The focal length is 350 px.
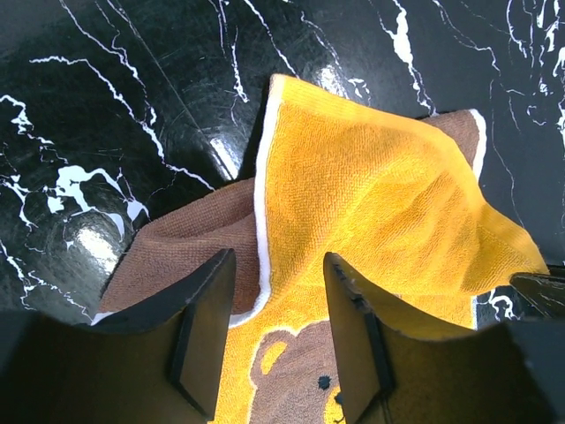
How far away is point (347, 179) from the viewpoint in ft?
0.544

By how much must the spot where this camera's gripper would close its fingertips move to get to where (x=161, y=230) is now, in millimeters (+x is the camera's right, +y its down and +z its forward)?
(-58, -12, 18)

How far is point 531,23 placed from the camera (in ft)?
0.738

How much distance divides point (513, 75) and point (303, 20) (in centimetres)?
15.6

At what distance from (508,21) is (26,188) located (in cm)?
29.0

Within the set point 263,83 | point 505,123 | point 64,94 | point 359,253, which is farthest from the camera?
point 505,123

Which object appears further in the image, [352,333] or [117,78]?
[117,78]

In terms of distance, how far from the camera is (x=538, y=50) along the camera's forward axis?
23.3 cm

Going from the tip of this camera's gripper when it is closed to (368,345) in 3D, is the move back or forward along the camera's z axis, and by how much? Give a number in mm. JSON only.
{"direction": "back", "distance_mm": 77}

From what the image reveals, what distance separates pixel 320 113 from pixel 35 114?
13.2 centimetres

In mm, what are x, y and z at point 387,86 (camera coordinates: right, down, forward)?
(61, -76, 201)

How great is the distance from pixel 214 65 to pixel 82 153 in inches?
2.91

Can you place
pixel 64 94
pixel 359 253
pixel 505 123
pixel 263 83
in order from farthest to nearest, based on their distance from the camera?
1. pixel 505 123
2. pixel 359 253
3. pixel 263 83
4. pixel 64 94

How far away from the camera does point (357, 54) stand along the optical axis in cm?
19.0

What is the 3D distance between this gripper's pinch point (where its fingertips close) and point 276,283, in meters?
0.021

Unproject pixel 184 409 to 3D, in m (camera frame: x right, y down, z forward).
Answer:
(-0.023, 0.045, 0.079)

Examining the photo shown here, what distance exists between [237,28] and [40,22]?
0.083 m

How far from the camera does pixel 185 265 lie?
0.518 ft

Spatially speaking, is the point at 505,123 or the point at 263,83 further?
the point at 505,123

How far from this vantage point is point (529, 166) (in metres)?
0.256

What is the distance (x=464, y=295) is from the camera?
0.788ft

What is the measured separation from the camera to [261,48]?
0.172 m

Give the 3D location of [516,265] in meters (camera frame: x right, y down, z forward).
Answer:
(0.151, 0.033, 0.221)

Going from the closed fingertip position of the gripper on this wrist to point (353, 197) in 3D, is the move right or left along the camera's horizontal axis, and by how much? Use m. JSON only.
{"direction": "right", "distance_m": 0.036}

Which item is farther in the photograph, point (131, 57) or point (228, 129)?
point (228, 129)

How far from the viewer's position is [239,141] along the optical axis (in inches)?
7.07

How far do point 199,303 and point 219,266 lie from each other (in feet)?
0.104
